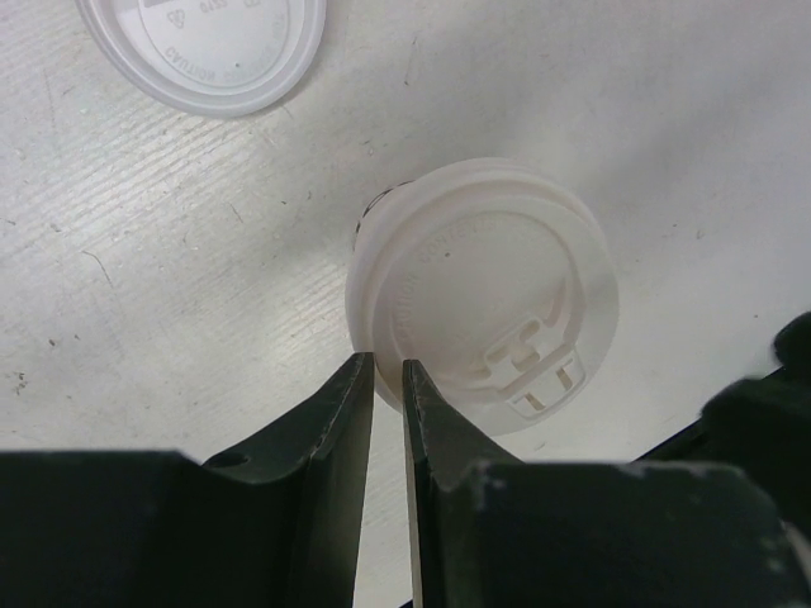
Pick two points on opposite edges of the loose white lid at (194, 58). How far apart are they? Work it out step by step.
Real size ≈ 7.9 cm
Opposite edges: (109, 58), (313, 58)
Apparent size = 313 - 109 = 204 px
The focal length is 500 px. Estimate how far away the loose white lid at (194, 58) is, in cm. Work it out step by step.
Distance from the camera = focal length · real size / apparent size = 500 · 7.9 / 204 = 19.4 cm
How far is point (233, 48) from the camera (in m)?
0.21
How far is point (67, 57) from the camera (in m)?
0.20
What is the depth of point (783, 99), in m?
0.28
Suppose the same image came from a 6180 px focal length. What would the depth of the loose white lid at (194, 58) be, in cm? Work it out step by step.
Distance from the camera = focal length · real size / apparent size = 6180 · 7.9 / 204 = 239.3 cm
